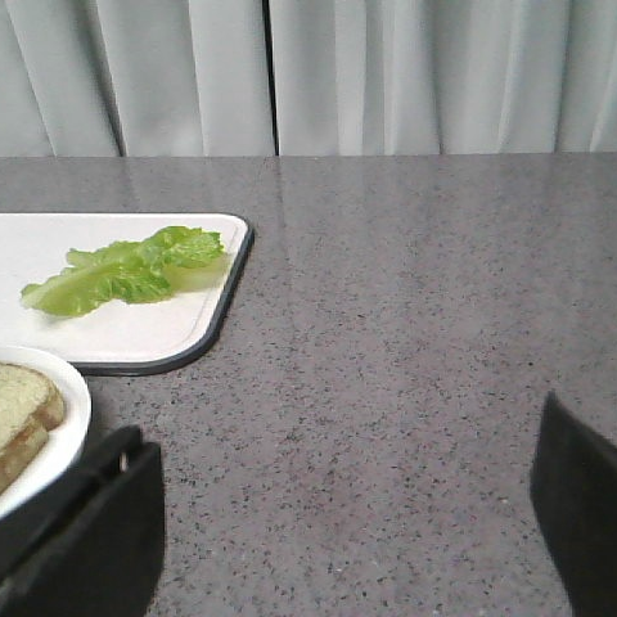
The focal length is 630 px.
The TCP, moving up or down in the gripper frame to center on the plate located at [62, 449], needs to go 5.3 inches down.
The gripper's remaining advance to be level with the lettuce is 14.8 inches.
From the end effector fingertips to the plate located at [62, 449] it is 11.4 inches.
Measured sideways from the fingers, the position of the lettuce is 6.4 inches left.
